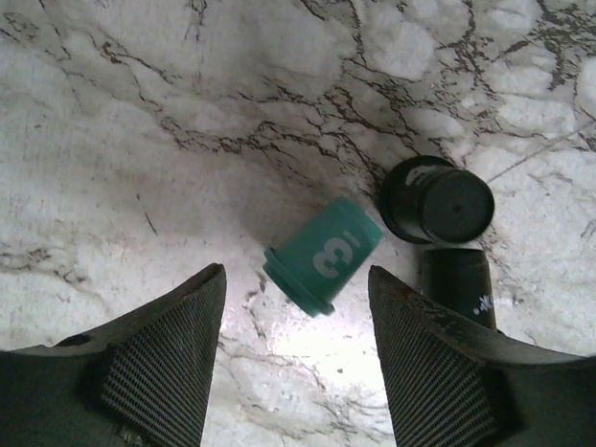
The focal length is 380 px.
<question>what depth is the point at (80, 175) at
Use millimeters. Answer in JSON.</question>
<answer>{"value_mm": 162}</answer>
<question>checking depth order, the point at (234, 370) or the point at (452, 46) nearer the camera? Answer in JSON.</question>
<answer>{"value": "point at (452, 46)"}</answer>
<question>In the actual world, the point at (334, 238) is how far from the point at (314, 190)? Use millimeters. Answer in JSON.</question>
<answer>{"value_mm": 31}</answer>
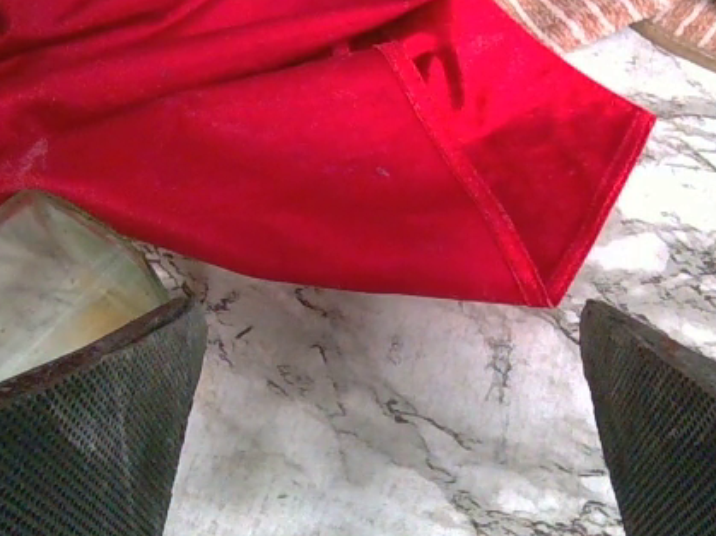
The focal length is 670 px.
<question>what depth is the point at (260, 260) at
Use millimeters. Answer in JSON.</question>
<answer>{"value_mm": 219}</answer>
<question>checking depth order, the point at (149, 106) or the point at (161, 466) nearer the camera? Answer in JSON.</question>
<answer>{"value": "point at (161, 466)"}</answer>
<question>In the actual world, the point at (583, 489) is how far from the point at (260, 260)? Use millimeters. Answer in JSON.</question>
<answer>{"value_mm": 126}</answer>
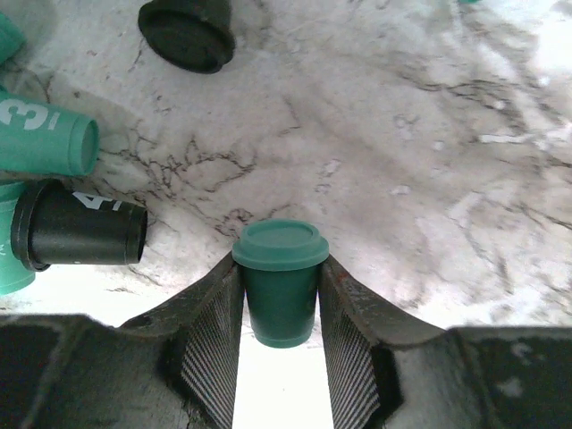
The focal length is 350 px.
<question>what depth is the point at (256, 298) at
Use millimeters. Answer in JSON.</question>
<answer>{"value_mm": 129}</answer>
<question>checking depth order, the point at (477, 14) or the point at (513, 354) nearer the camera? Answer in JSON.</question>
<answer>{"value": "point at (513, 354)"}</answer>
<question>In the actual world, the point at (256, 298) is how far from the point at (222, 108)? Use millimeters. Answer in JSON.</question>
<answer>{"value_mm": 83}</answer>
